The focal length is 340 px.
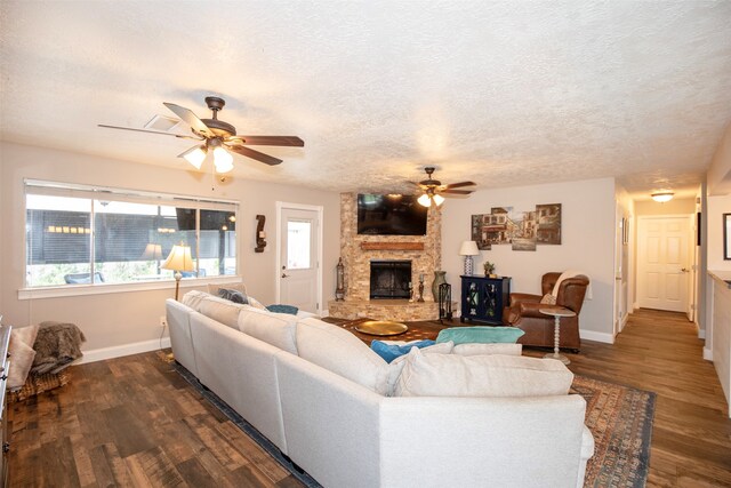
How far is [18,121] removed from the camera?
285cm

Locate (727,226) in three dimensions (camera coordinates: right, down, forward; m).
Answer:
(4.28, -0.20, 4.08)

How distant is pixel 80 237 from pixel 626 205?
8.24 m

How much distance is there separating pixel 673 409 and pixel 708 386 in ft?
2.90

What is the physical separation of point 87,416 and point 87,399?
1.24 ft

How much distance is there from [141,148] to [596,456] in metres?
4.76

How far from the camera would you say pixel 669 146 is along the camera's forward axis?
131 inches

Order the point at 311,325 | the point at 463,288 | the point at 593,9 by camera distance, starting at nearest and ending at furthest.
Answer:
the point at 593,9, the point at 311,325, the point at 463,288

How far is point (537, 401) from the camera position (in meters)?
1.50

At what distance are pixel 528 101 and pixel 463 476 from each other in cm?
227

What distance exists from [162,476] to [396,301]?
4.79 metres

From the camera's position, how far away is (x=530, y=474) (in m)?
1.53

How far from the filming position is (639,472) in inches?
83.3

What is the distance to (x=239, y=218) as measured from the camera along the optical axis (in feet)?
17.4

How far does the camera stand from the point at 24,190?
357cm

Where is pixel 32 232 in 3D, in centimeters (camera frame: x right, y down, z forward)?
(-353, -12, 366)

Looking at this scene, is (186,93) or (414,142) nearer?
(186,93)

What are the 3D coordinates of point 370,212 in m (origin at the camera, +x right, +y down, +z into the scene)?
(0.10, -0.61, 6.54)

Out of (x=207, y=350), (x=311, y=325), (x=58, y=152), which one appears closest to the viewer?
(x=311, y=325)

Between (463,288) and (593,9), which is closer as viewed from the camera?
(593,9)

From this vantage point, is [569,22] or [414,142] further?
[414,142]

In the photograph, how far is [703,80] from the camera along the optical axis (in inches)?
80.0

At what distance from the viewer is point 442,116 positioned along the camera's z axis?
2.63 m
